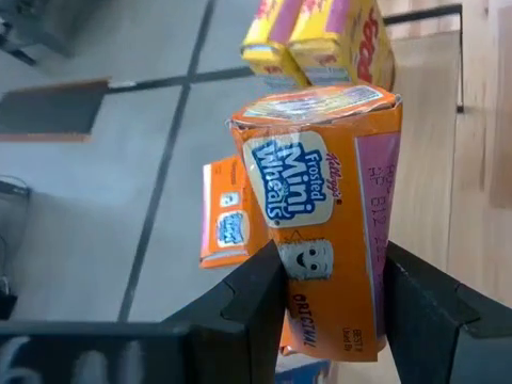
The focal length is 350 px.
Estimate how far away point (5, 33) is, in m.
2.824
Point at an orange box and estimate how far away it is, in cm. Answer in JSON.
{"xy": [316, 134], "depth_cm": 7.2}
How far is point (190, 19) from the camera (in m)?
2.287
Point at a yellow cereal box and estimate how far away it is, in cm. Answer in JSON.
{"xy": [339, 44], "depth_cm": 23.3}
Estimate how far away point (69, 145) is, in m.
2.423
